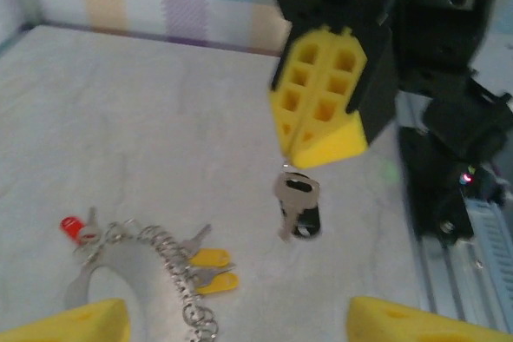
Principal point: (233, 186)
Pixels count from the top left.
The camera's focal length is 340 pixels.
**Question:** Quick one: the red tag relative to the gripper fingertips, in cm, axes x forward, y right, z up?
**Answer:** (31.6, -19.6, -1.3)

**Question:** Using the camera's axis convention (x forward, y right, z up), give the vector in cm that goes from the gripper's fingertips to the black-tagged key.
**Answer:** (9.3, 3.4, 2.5)

